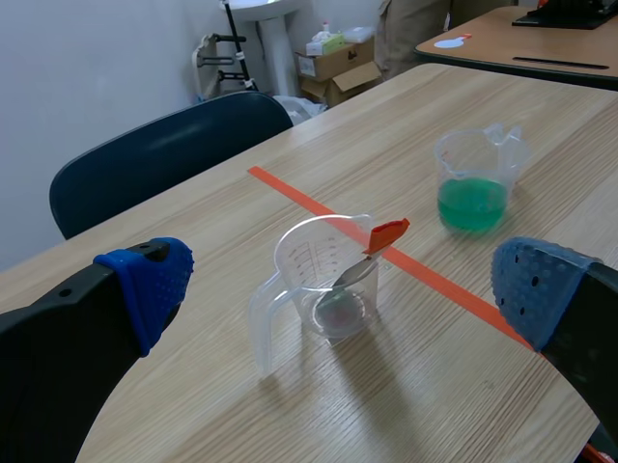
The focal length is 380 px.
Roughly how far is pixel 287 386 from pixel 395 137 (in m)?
0.449

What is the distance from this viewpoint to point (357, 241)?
0.353 meters

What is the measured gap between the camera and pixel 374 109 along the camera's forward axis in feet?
2.369

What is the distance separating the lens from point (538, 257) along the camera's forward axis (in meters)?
0.089

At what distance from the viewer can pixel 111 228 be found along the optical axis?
55.5 centimetres

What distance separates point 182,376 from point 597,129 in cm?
64.2

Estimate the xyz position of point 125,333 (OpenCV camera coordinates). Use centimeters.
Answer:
(-4.4, 2.2, 8.9)

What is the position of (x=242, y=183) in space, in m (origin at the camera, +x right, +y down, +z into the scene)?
(-0.108, -0.087, 0.591)

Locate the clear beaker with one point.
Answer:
(323, 290)

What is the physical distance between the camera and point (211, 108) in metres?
0.680

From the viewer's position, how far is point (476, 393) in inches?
11.68

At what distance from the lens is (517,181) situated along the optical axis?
0.487 meters

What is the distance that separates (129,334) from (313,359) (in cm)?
27.1

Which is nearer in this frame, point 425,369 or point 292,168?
point 425,369

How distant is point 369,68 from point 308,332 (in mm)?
2443

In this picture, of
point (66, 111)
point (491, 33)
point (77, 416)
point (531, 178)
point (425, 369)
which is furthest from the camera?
point (66, 111)

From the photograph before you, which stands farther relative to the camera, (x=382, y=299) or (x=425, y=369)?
(x=382, y=299)

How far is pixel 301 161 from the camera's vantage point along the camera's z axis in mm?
614
